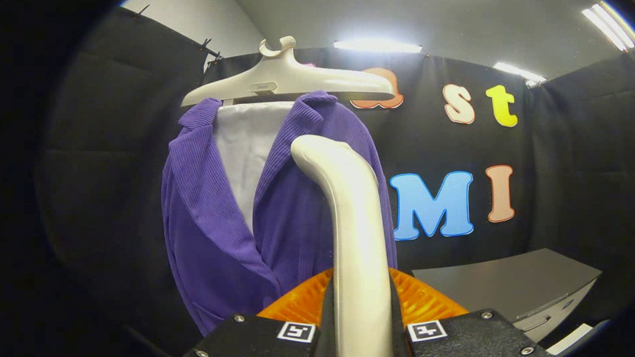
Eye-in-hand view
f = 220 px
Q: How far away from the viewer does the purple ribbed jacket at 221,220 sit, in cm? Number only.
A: 25.7
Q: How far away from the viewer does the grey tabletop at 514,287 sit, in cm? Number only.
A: 28.3
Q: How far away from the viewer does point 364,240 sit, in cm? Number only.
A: 10.6
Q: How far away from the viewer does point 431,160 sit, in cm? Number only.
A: 79.2
